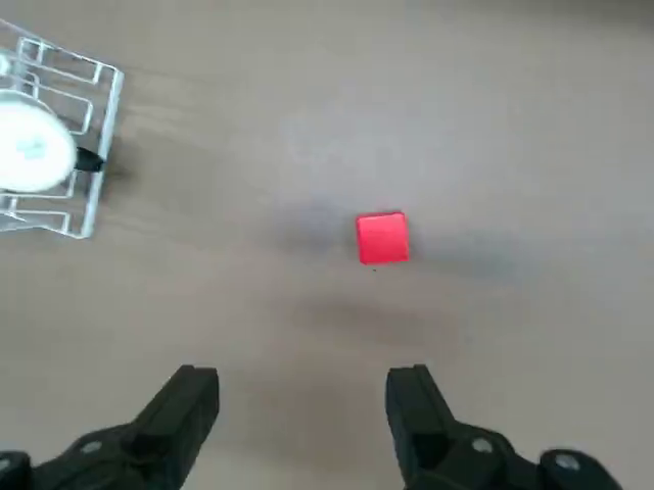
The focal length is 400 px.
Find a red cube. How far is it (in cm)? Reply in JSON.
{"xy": [382, 237], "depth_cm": 39.2}
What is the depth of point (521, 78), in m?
0.464
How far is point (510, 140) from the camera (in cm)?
47.5
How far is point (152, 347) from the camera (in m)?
0.547
